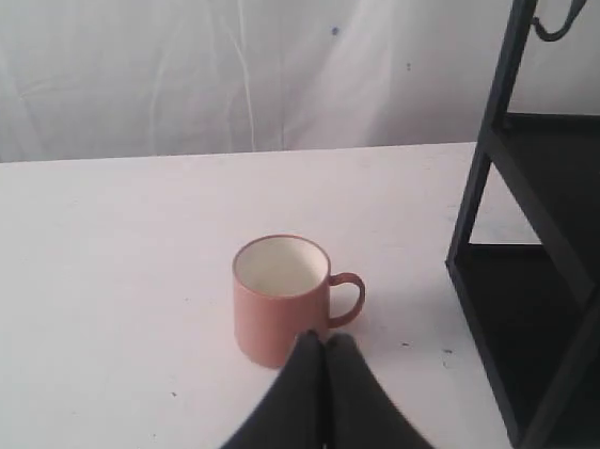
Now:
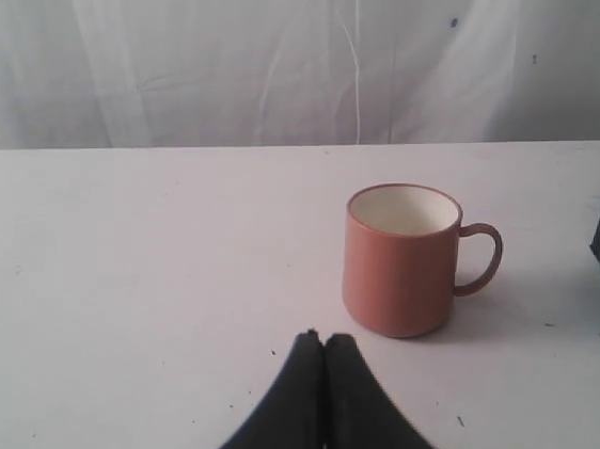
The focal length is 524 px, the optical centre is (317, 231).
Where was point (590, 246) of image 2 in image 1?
[445, 262]
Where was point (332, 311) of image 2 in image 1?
[226, 348]
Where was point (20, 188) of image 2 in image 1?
out of view
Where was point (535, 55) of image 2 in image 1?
[410, 63]
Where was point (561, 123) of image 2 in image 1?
[434, 121]
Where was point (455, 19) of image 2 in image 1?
[335, 28]
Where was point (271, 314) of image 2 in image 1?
[171, 355]
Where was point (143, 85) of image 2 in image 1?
[22, 90]
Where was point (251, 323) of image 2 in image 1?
[152, 368]
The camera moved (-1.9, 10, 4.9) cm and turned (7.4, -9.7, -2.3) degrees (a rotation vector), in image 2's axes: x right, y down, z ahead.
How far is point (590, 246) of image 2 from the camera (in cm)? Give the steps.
Match in image 1: (445, 262)
Lens distortion: small
With the camera's turn undone = (445, 262) rotated by (-7.4, 9.7, 2.3) degrees = (544, 342)
Shift in y = 342 - 246 = 96 px
Pixels from centre = 342 - 231 = 111 px
Depth = (focal length * move down - pixels from centre * move ahead) / shift = (524 * 10 - 111 * 4.9) / 96 = (5240 - 543.9) / 96 = 4696.1 / 96 = 48.9 cm
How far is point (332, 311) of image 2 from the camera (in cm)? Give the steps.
Match in image 1: (226, 348)
Lens distortion: small
With the camera's turn undone = (226, 348) rotated by (-7.4, 9.7, 2.3) degrees = (308, 417)
Shift in y = 417 - 311 = 106 px
Pixels from centre = 417 - 231 = 186 px
Depth = (focal length * move down - pixels from centre * move ahead) / shift = (524 * 10 - 186 * 4.9) / 106 = (5240 - 911.4) / 106 = 4328.6 / 106 = 40.8 cm
